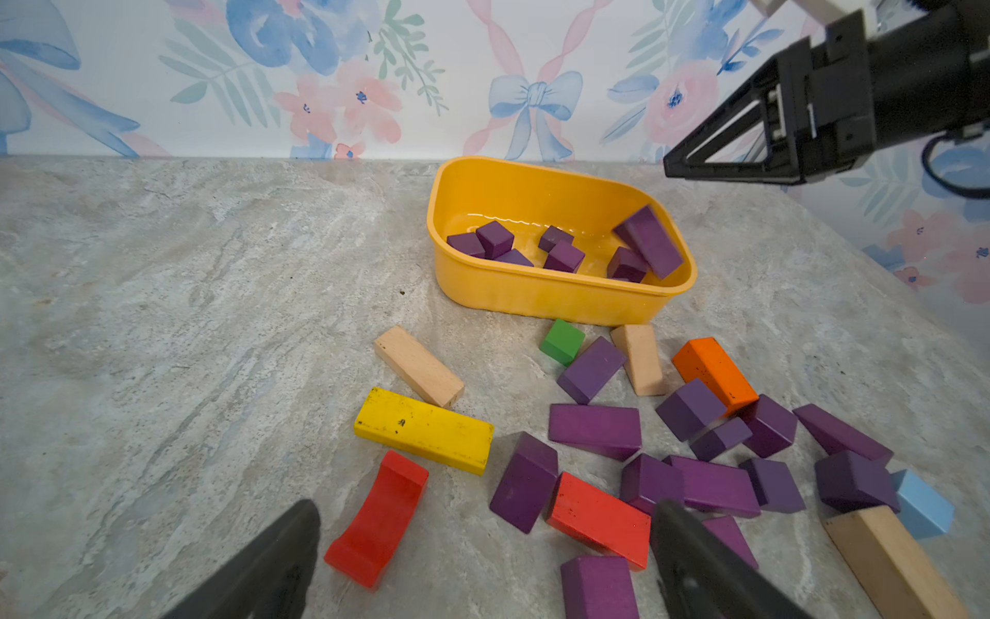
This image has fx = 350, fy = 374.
What distance along the pointing axis separates the jaws from the purple brick @ <599, 362> in centimeters? Tell me briefly.
I'd say 18 centimetres.
Which way should the end effector shift to line up with the yellow storage bin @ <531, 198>, left or right? Tell me briefly.
That's right.
What is the projected distance from the fingertips to the red block @ <362, 551> along the approach direction in centimeters? Tell me briefly.
Approximately 4 centimetres.
